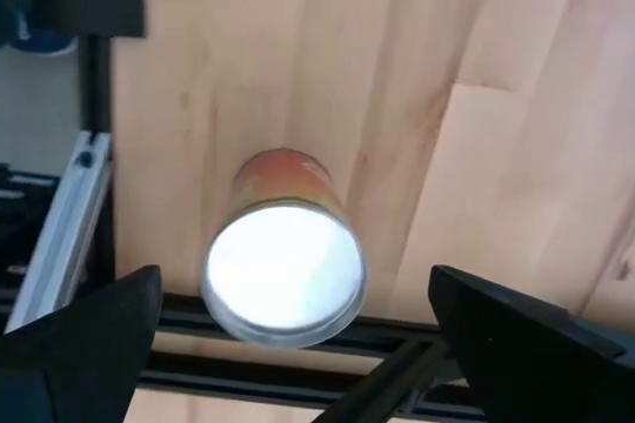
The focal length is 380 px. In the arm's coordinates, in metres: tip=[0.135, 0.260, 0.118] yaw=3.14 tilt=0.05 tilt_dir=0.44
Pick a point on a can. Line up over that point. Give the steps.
Can: pixel (285, 272)
Where the gripper would land: (296, 229)
Error right in the image ≈ -0.003 m
Error up in the image ≈ -0.018 m
Image right, in the arm's axes = (cos(yaw), sin(yaw)) = (cos(3.14), sin(3.14)) = (-1.000, 0.002)
Image up, in the arm's axes = (-sin(yaw), cos(yaw)) = (-0.002, -1.000)
Move = error right · image right + error up · image up = -0.003 · (-1.000, 0.002) + (-0.018) · (-0.002, -1.000) = (0.003, 0.018) m
New position = tip + move = (0.135, 0.260) + (0.003, 0.018) = (0.138, 0.278) m
Distance to move = √(0.003² + 0.018²) = 0.018 m
Already lined up (within 0.02 m)? 0.018 < 0.02, so yes
